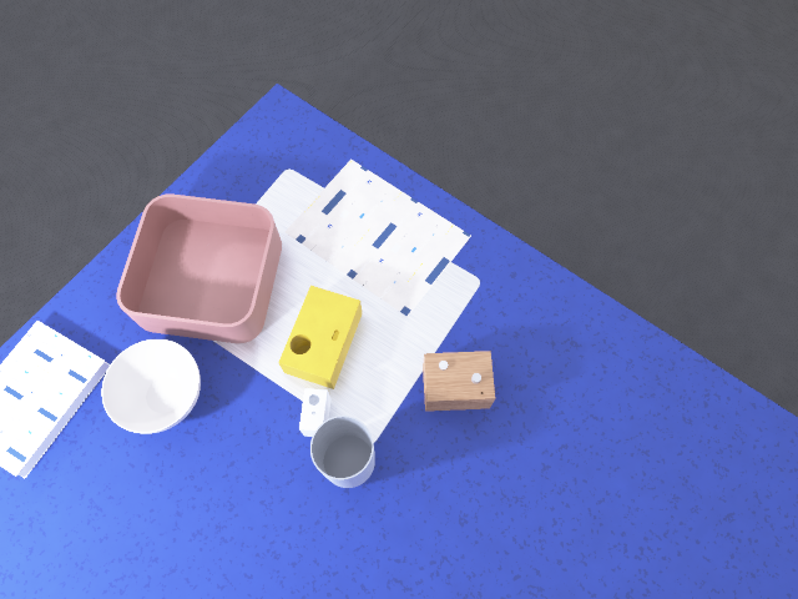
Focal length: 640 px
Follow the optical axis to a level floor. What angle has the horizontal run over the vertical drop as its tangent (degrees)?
22 degrees
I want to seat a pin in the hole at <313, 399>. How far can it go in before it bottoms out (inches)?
0.6 inches
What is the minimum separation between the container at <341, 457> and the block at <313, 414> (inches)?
0.4 inches
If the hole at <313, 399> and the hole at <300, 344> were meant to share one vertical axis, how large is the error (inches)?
3.9 inches
